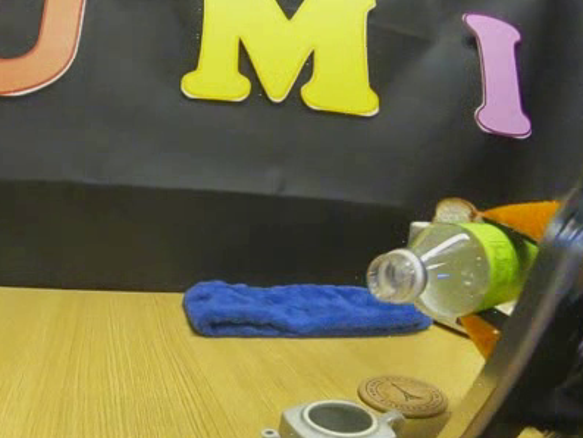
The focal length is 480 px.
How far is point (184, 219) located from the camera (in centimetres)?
66.5

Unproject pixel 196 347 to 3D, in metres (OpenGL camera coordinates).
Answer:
(-0.097, -0.154, -0.470)

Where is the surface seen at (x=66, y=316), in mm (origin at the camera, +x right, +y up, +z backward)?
(-266, -132, -503)

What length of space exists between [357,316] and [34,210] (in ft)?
1.559

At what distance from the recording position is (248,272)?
27.70 inches

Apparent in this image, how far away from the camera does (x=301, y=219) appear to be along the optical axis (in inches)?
28.38

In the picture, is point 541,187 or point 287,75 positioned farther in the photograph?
point 541,187

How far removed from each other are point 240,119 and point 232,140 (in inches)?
1.52

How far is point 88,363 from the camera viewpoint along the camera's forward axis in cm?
38.4

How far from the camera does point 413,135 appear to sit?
2.552 ft

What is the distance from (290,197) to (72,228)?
12.84 inches

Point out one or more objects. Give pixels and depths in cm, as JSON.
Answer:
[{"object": "fuzzy blue cloth", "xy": [300, 309], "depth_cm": 58.7}]

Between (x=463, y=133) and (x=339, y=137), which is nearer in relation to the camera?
(x=339, y=137)

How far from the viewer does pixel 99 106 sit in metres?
0.626

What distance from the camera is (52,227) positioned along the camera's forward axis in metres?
0.605

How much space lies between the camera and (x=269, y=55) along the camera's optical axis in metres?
0.708

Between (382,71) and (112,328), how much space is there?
24.66 inches

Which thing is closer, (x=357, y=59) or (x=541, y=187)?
(x=357, y=59)
